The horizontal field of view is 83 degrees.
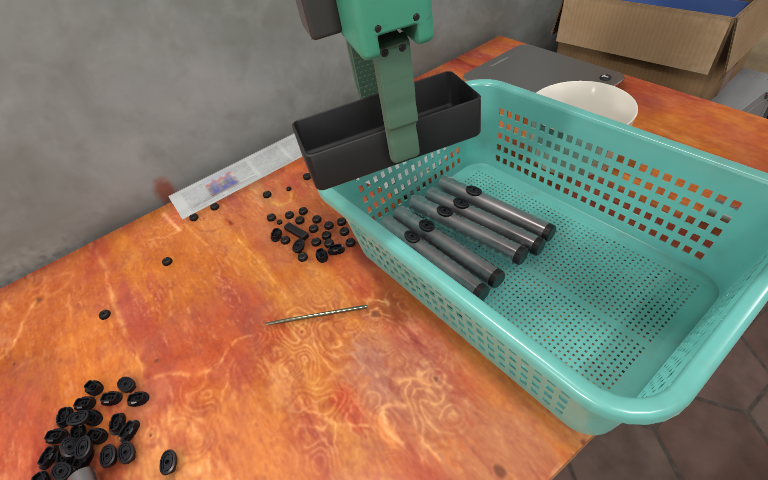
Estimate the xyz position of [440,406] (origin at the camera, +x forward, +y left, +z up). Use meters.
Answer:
(0.401, -0.052, -0.153)

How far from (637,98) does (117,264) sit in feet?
2.67

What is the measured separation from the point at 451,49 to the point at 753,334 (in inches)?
41.99

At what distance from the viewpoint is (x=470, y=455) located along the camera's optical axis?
36.9cm

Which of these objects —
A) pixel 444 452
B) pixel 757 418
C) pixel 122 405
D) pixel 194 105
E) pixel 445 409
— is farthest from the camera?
pixel 757 418

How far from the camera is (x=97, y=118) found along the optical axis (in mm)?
566

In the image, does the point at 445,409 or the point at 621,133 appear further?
the point at 621,133

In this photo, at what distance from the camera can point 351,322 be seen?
47.8 centimetres

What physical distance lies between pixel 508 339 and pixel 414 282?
0.15 m

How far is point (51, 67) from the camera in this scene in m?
0.51

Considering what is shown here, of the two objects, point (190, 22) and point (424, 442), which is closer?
point (424, 442)

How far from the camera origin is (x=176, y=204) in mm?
672

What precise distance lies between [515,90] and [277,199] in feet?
1.18

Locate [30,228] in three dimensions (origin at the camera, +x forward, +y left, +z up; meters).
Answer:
(0.588, 0.476, 0.015)

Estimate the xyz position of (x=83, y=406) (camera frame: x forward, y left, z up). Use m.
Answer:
(0.448, 0.308, -0.171)

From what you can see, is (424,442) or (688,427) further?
(688,427)

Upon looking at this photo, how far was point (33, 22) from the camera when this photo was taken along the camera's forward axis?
48.2 cm

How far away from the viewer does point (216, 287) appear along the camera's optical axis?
0.54 m

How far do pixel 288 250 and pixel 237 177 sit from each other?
20.5 cm

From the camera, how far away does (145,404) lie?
0.45 meters

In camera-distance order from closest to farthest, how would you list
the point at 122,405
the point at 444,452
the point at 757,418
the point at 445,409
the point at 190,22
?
1. the point at 444,452
2. the point at 445,409
3. the point at 122,405
4. the point at 190,22
5. the point at 757,418

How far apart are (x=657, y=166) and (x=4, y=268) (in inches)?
32.12

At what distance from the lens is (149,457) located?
40.9 centimetres
